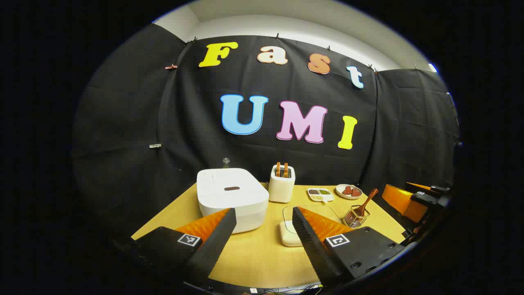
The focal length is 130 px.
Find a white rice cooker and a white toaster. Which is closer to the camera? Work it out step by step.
White rice cooker: at (231, 196), depth ≈ 35.7 cm
White toaster: at (281, 183), depth ≈ 60.8 cm
Compare the depths: 35.7 < 60.8
Answer: white rice cooker
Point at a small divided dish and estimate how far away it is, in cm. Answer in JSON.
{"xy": [320, 193], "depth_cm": 69.6}
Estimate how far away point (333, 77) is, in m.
0.750
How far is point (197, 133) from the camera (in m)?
0.818
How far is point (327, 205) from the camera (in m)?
0.589
